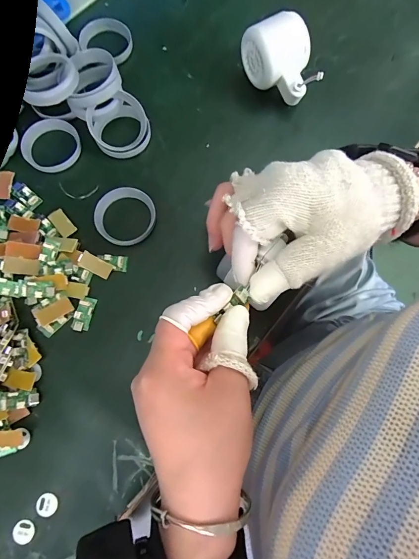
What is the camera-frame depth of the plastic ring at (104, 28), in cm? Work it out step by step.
Edge pixels: (81, 29), (132, 51)
True size across the line of sight ~ 6.4 cm
Size in the image = sqrt((132 - 81)**2 + (51 - 29)**2) = 56 px
Focal length ~ 330 px
Depth = focal length * true size / size in the image = 330 * 6.4 / 56 = 37.7 cm
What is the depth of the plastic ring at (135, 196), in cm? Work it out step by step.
Edge pixels: (93, 216), (156, 216)
True size across the line of sight ~ 6.3 cm
Size in the image = 156 - 93 = 63 px
Depth = focal length * true size / size in the image = 330 * 6.3 / 63 = 33.0 cm
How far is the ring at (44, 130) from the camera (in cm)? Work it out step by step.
Edge pixels: (20, 146), (81, 146)
True size across the line of sight ~ 6.6 cm
Size in the image = 81 - 20 = 61 px
Depth = focal length * true size / size in the image = 330 * 6.6 / 61 = 35.7 cm
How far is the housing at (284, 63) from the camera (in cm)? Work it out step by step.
Edge pixels: (264, 18), (295, 105)
True size across the line of sight ~ 9.6 cm
Size in the image = sqrt((295 - 264)**2 + (105 - 18)**2) = 92 px
Depth = focal length * true size / size in the image = 330 * 9.6 / 92 = 34.4 cm
